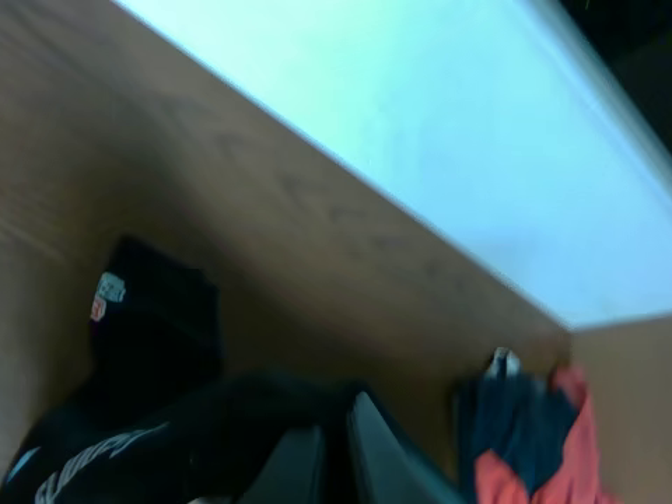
Along the camera's viewing axis, the point at (392, 380) is 0.717 meters out.
distance from the point at (359, 125) to the point at (241, 23) is roughly 0.222 meters
In terms of distance to the camera, between the point at (74, 301) and the point at (165, 261) the larger belongs to the point at (165, 261).
In this photo, of the point at (153, 137) and the point at (359, 125), the more distant one is the point at (359, 125).
